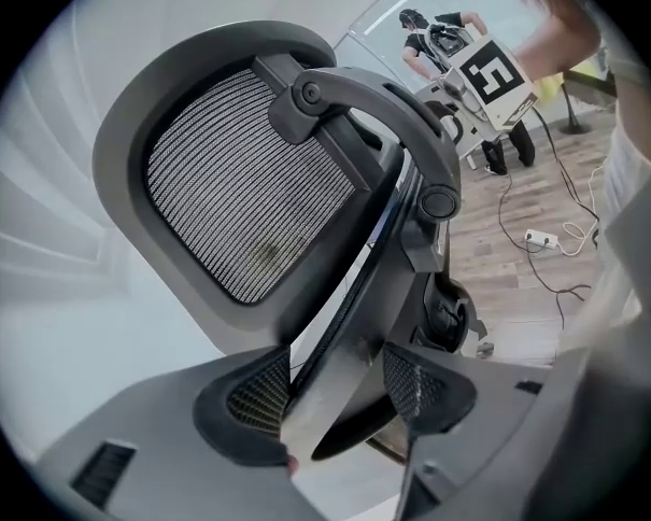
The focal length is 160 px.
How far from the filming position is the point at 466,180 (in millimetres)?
1317

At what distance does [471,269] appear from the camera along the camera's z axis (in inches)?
33.70

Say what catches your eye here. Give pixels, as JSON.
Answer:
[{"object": "mesh headrest", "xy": [235, 187]}]

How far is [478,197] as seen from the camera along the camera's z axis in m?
1.096

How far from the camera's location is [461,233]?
1066 millimetres

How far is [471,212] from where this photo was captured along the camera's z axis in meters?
1.077

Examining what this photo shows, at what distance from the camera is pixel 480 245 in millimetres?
880

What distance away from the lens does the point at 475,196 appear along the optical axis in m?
1.132
